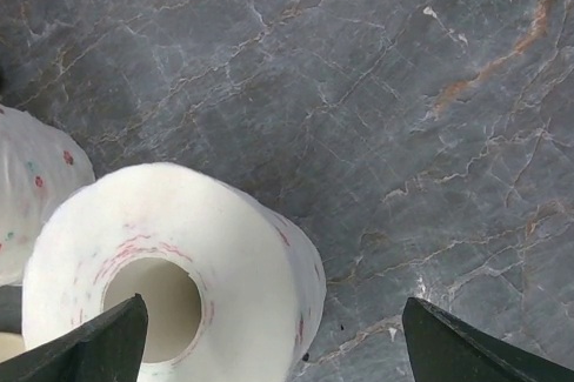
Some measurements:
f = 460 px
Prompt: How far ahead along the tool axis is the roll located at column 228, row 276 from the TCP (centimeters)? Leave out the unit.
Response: 1.5

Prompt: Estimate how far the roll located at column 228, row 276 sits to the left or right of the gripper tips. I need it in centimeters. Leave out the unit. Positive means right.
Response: -1.6

